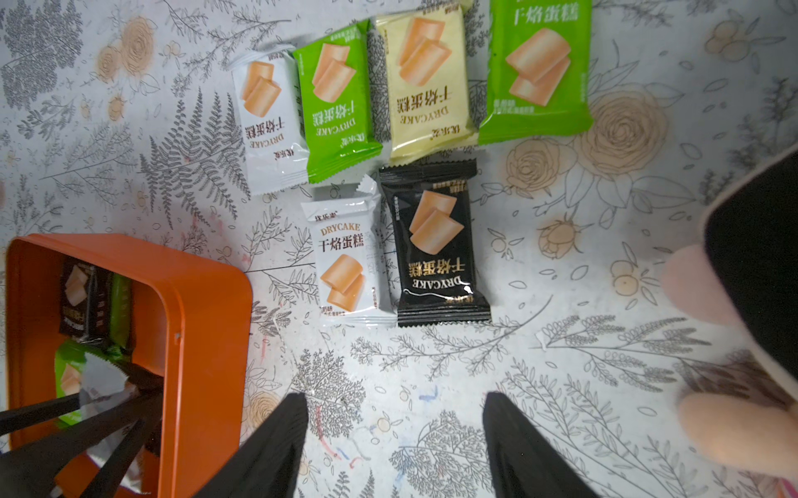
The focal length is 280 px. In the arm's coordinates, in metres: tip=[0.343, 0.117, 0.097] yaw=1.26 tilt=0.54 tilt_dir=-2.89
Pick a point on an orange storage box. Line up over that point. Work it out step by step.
Orange storage box: at (192, 294)
Where the gripper would land: (436, 335)
Gap right in the picture ≈ -0.146 m
Gap up in the picture ≈ 0.022 m
Picture right, in the arm's axes = (cos(yaw), sin(yaw)) = (cos(1.26), sin(1.26)) = (0.306, 0.952)
Picture up, in the arm's axes = (-sin(yaw), cos(yaw)) = (-0.952, 0.306)
Move = gap right × picture right + gap up × picture up = -0.146 × (0.306, 0.952) + 0.022 × (-0.952, 0.306) = (-0.066, -0.132) m
New position = tip + move = (0.343, 0.117) + (-0.066, -0.132) = (0.277, -0.015) m
Length of the move = √((-0.066)² + (-0.132)²) = 0.148 m
Lined up before moving (within 0.02 m)? 0.148 ≥ 0.02, so no
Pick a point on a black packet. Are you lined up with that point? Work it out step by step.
Black packet: at (442, 296)
Where the gripper would land: (436, 335)
Gap right in the picture ≈ 0.005 m
Gap up in the picture ≈ 0.026 m
Picture right, in the arm's axes = (cos(yaw), sin(yaw)) = (cos(1.26), sin(1.26)) = (0.306, 0.952)
Picture up, in the arm's axes = (-sin(yaw), cos(yaw)) = (-0.952, 0.306)
Move = gap right × picture right + gap up × picture up = 0.005 × (0.306, 0.952) + 0.026 × (-0.952, 0.306) = (-0.023, 0.013) m
New position = tip + move = (0.343, 0.117) + (-0.023, 0.013) = (0.320, 0.130) m
Length of the move = √((-0.023)² + 0.013²) = 0.026 m
Lined up (within 0.02 m)? 0.026 ≥ 0.02, so no
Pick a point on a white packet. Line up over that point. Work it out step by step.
White packet: at (342, 220)
Where the gripper would land: (436, 335)
Gap right in the picture ≈ -0.056 m
Gap up in the picture ≈ 0.065 m
Picture right, in the arm's axes = (cos(yaw), sin(yaw)) = (cos(1.26), sin(1.26)) = (0.306, 0.952)
Picture up, in the arm's axes = (-sin(yaw), cos(yaw)) = (-0.952, 0.306)
Move = gap right × picture right + gap up × picture up = -0.056 × (0.306, 0.952) + 0.065 × (-0.952, 0.306) = (-0.079, -0.033) m
New position = tip + move = (0.343, 0.117) + (-0.079, -0.033) = (0.264, 0.084) m
Length of the move = √((-0.079)² + (-0.033)²) = 0.086 m
Lined up before moving (within 0.02 m)? 0.086 ≥ 0.02, so no
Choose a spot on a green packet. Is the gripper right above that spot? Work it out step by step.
Green packet: at (538, 63)
Where the gripper would land: (436, 335)
Gap right in the picture ≈ 0.051 m
Gap up in the picture ≈ 0.133 m
Picture right, in the arm's axes = (cos(yaw), sin(yaw)) = (cos(1.26), sin(1.26)) = (0.306, 0.952)
Picture up, in the arm's axes = (-sin(yaw), cos(yaw)) = (-0.952, 0.306)
Move = gap right × picture right + gap up × picture up = 0.051 × (0.306, 0.952) + 0.133 × (-0.952, 0.306) = (-0.111, 0.089) m
New position = tip + move = (0.343, 0.117) + (-0.111, 0.089) = (0.232, 0.206) m
Length of the move = √((-0.111)² + 0.089²) = 0.142 m
Lined up (within 0.02 m)? 0.142 ≥ 0.02, so no
